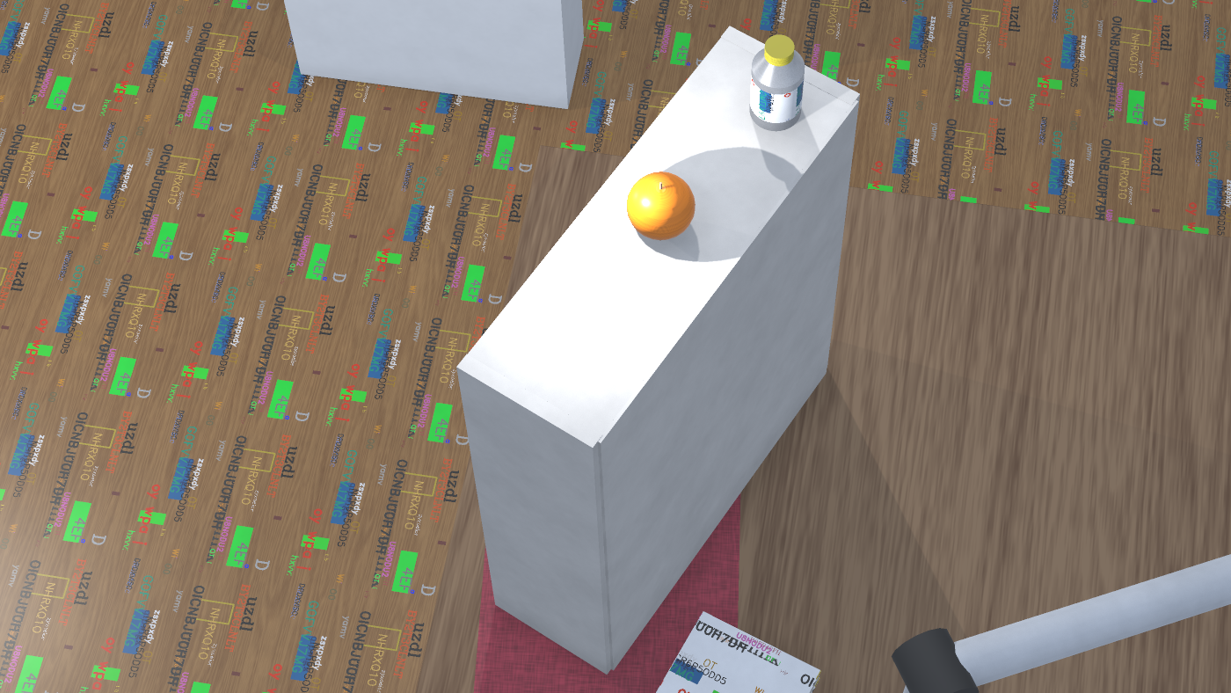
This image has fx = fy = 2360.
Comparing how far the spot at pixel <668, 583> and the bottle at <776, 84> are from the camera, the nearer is the bottle at <776, 84>.
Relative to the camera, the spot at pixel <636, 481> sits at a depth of 2.48 meters.
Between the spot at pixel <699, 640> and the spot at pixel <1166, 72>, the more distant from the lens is the spot at pixel <1166, 72>.
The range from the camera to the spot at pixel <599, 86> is 4.20 meters.
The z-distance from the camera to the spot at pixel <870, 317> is 3.04 meters.
